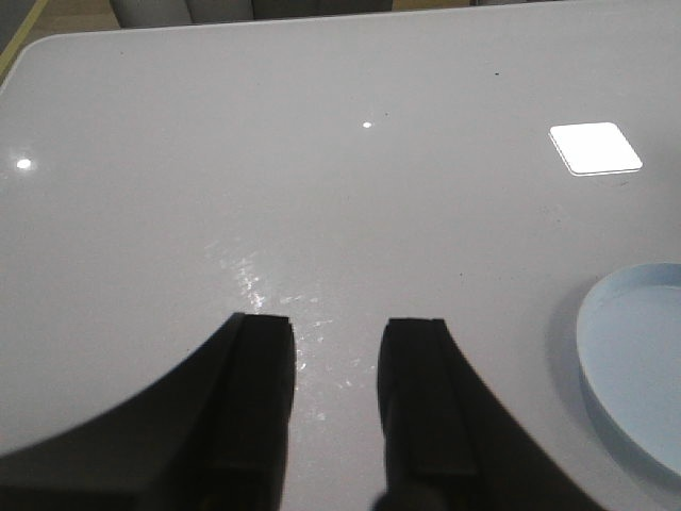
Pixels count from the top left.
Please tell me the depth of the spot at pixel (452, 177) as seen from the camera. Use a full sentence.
Seen from the camera, the spot at pixel (452, 177) lies at a depth of 542 millimeters.

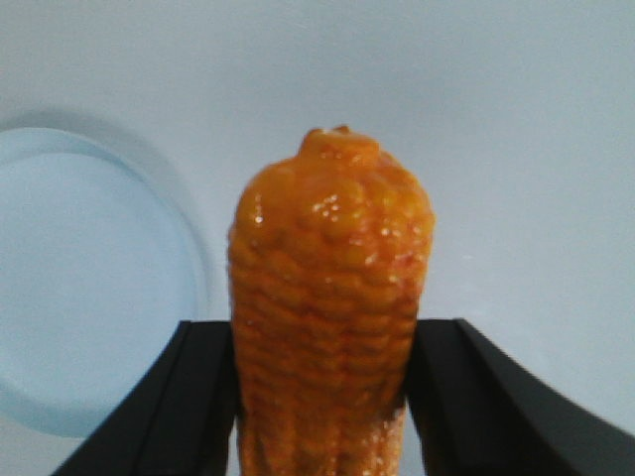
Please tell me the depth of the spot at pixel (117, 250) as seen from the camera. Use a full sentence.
Seen from the camera, the spot at pixel (117, 250) lies at a depth of 291 millimeters.

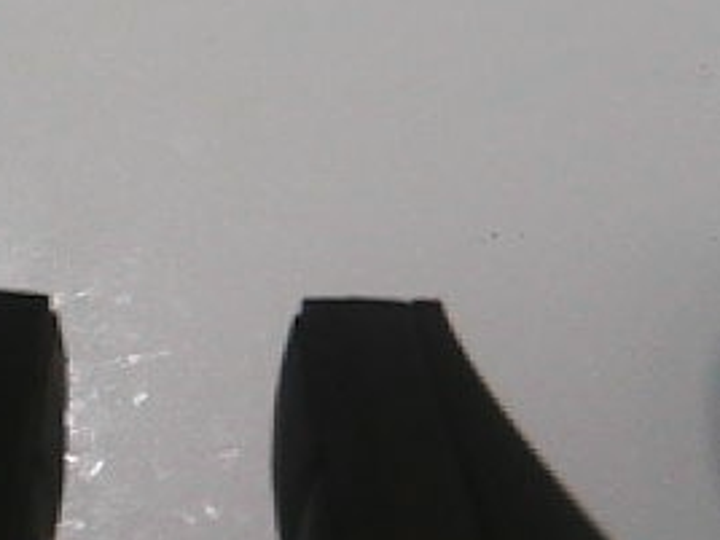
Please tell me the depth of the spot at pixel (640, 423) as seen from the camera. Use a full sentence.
Seen from the camera, the spot at pixel (640, 423) lies at a depth of 435 millimeters.

